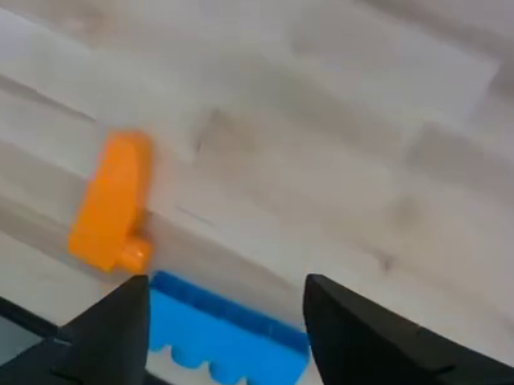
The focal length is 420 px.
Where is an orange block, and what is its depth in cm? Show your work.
Position in the image: (104, 243)
Edges: (101, 268), (150, 138)
Size in the image = sqrt((150 - 101)^2 + (268 - 138)^2) = 139 px
Real size ≈ 10.0 cm
Depth = focal length * real size / size in the image = 420 * 10.0 / 139 = 30.2 cm
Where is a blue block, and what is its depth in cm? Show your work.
Position in the image: (220, 334)
Edges: (209, 369), (237, 304)
Size in the image = sqrt((237 - 209)^2 + (369 - 304)^2) = 71 px
Real size ≈ 5.4 cm
Depth = focal length * real size / size in the image = 420 * 5.4 / 71 = 31.9 cm
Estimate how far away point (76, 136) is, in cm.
30.7
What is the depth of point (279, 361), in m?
0.295
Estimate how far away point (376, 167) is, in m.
0.267
